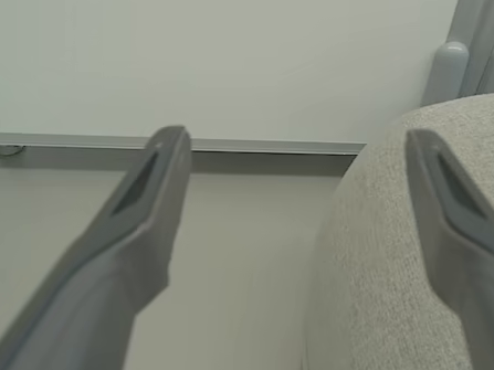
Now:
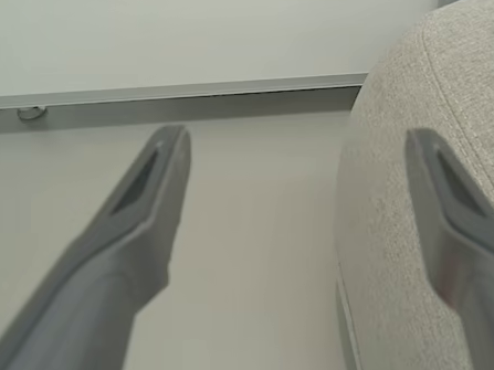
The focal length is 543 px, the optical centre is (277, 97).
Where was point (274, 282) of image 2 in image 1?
[237, 355]
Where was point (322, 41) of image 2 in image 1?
[308, 109]
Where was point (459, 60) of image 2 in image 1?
hidden
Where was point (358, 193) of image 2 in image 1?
[331, 289]
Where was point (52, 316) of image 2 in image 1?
on the gripper
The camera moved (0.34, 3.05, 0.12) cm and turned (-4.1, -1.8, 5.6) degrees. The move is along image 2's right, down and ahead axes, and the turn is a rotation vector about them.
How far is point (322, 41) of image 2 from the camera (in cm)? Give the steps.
Match in image 1: (308, 109)
Lens distortion: small
Without the rotation = (308, 109) rotated by (4.1, 1.8, -5.6) degrees = (324, 66)
Disparity in y = 66 - 41 = 25 px
Pixels from centre = 66 - 97 = -31 px
Depth = (focal length * move down - pixels from centre * move ahead) / disparity = (543 * 3.05 - (-31) * 0.12) / 25 = (1656.15 - (-3.72)) / 25 = 1659.87 / 25 = 66.4 cm
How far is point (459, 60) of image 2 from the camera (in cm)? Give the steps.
Match in image 1: hidden, so can't triangulate
Depth ≈ 30.3 cm
